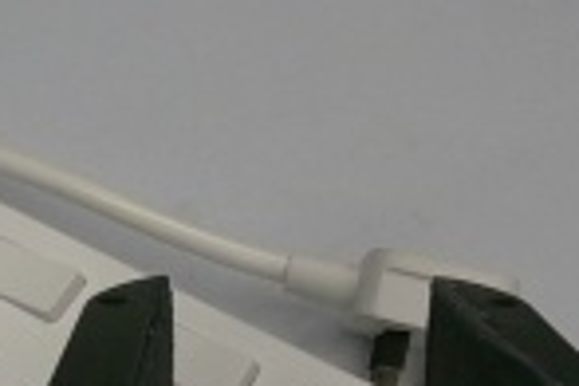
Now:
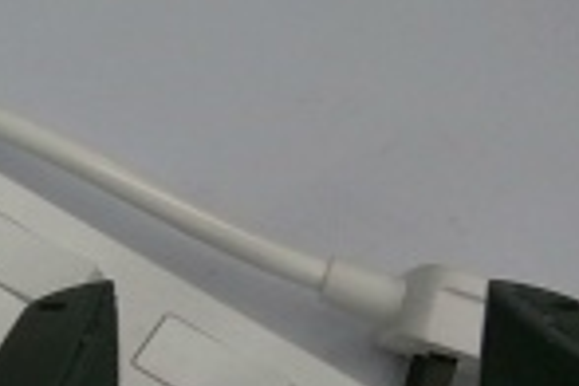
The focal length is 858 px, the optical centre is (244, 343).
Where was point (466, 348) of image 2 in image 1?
[414, 321]
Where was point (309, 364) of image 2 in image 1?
[270, 345]
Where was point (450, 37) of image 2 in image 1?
[411, 47]
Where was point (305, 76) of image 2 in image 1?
[274, 95]
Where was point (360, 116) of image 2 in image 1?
[326, 126]
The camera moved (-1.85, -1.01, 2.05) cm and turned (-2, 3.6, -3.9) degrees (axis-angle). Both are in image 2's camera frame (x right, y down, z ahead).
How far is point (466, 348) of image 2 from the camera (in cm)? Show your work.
Match in image 1: (414, 321)
Lens distortion: small
With the camera's turn undone = (414, 321) rotated by (2, -3.6, 3.9) degrees = (361, 301)
Shift in x = 361 - 466 = -105 px
Pixels from centre = 361 - 244 = 117 px
Depth = (focal length * move right - pixels from centre * move ahead) / shift = (858 * (-1.85) - 117 * 2.05) / (-105) = (-1587.3 - 239.85) / (-105) = -1827.15 / (-105) = 17.4 cm
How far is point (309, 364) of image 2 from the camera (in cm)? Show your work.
Match in image 1: (270, 345)
Lens distortion: small
With the camera's turn undone = (270, 345) rotated by (2, -3.6, 3.9) degrees = (217, 315)
Shift in x = 217 - 309 = -92 px
Pixels from centre = 217 - 244 = -27 px
Depth = (focal length * move right - pixels from centre * move ahead) / shift = (858 * (-1.85) - (-27) * 2.05) / (-92) = (-1587.3 - (-55.35)) / (-92) = -1531.95 / (-92) = 16.7 cm
